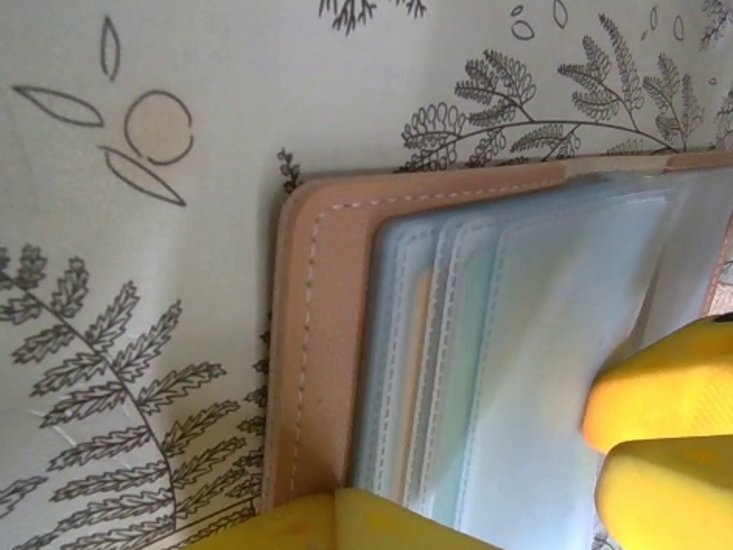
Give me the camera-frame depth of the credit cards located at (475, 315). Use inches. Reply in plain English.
Maybe 3.9 inches.
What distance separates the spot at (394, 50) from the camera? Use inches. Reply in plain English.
About 3.1 inches from the camera.
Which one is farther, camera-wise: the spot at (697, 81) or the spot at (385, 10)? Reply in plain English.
The spot at (697, 81) sits farther back.
